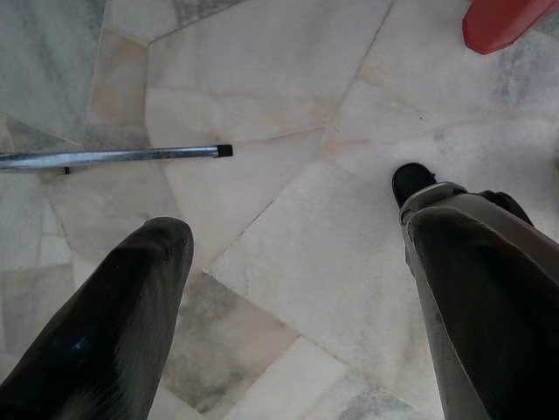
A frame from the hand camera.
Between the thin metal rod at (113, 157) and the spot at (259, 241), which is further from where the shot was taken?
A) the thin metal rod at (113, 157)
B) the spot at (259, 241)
B)
